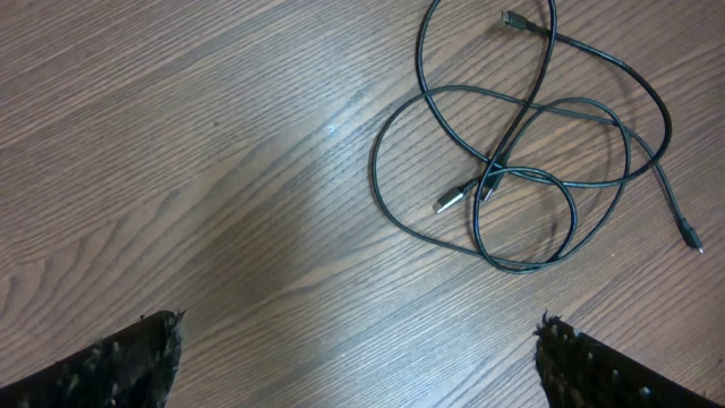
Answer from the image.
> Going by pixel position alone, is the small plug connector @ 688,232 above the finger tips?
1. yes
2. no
1
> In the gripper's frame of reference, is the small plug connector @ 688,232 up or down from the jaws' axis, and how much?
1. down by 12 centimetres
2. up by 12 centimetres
1
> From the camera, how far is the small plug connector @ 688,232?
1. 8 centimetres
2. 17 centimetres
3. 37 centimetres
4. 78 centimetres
3
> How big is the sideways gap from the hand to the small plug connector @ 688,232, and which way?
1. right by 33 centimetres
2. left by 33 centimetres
1
